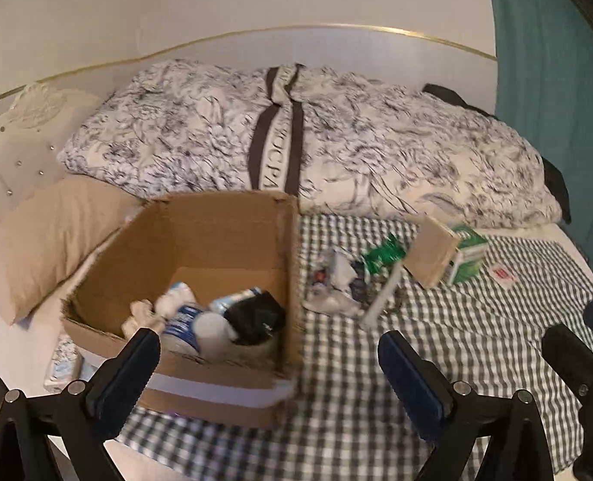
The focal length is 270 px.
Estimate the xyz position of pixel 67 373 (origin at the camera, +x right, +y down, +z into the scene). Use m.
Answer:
(-0.313, 0.183, 0.230)

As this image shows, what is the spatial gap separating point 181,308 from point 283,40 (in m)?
1.318

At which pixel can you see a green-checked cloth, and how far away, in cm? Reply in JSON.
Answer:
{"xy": [473, 349], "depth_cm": 29.7}

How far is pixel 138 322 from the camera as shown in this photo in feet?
0.928

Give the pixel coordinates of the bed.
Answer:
[538, 237]

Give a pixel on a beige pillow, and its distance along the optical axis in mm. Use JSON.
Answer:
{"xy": [41, 241], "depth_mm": 366}

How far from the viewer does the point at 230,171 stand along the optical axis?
588 mm

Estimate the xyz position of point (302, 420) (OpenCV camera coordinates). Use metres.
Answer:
(0.011, 0.195, 0.242)

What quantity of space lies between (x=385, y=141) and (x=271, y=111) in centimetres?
29.4

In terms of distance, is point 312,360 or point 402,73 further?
point 402,73

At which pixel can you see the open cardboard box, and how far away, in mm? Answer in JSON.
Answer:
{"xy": [210, 237], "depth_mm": 415}

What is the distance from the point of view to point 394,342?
0.093m

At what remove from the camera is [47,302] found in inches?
13.33

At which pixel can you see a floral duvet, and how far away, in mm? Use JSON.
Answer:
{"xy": [365, 150], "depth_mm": 575}

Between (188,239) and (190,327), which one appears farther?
(188,239)

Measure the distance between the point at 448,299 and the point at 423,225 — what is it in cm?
13.3

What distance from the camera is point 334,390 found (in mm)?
272

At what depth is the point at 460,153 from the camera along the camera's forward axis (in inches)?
22.39

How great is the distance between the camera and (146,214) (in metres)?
0.343

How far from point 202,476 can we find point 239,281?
0.306 meters

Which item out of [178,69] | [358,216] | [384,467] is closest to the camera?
[384,467]

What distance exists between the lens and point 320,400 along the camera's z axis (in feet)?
0.858

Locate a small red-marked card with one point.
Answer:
(503, 275)
